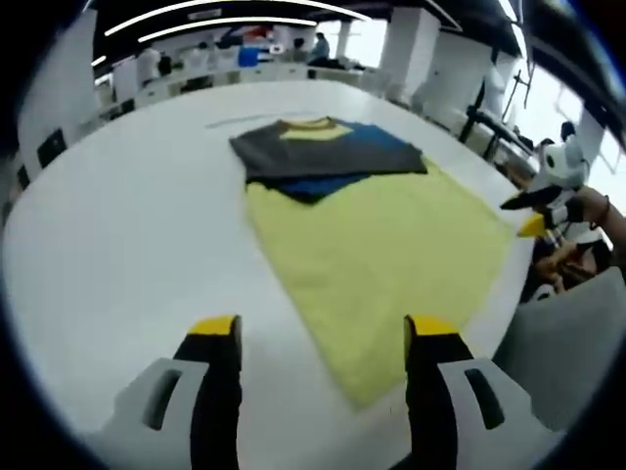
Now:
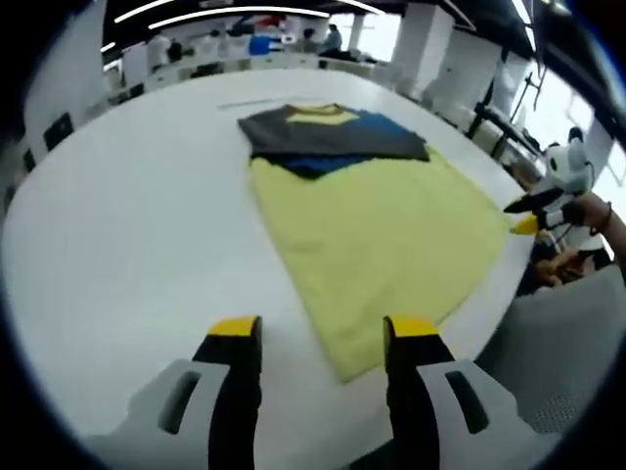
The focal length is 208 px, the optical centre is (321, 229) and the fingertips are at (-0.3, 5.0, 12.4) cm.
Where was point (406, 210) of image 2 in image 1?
[407, 229]
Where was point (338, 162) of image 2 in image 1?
[337, 182]
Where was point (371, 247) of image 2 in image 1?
[375, 272]
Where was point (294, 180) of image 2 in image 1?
[293, 205]
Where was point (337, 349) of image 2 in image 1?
[349, 378]
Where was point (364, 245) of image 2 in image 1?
[368, 271]
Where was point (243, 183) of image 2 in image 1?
[239, 212]
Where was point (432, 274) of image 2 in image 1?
[438, 293]
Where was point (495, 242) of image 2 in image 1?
[497, 252]
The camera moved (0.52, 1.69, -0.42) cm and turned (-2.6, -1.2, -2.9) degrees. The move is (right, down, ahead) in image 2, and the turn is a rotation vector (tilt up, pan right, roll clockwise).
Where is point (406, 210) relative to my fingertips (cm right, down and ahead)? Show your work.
Match in image 1: (407, 229)
Lens distortion: too large to triangulate
Estimated depth ≈ 22.0 cm
Right of the camera ≈ 9.6 cm
Down from the camera ≈ -2.2 cm
From the fingertips = (right, down, depth) - fingertips = (9.6, -2.2, 22.0) - (-0.3, 5.0, 12.4) = (9.9, -7.2, 9.6) cm
Between the fingers? no
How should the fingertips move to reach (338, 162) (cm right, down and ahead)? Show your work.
Match in image 1: (337, 182)
Lens distortion: too large to triangulate
Estimated depth ≈ 25.4 cm
Right of the camera ≈ 2.2 cm
Down from the camera ≈ -8.6 cm
From the fingertips = (right, down, depth) - fingertips = (2.2, -8.6, 25.4) - (-0.3, 5.0, 12.4) = (2.5, -13.6, 13.0) cm
Between the fingers? no
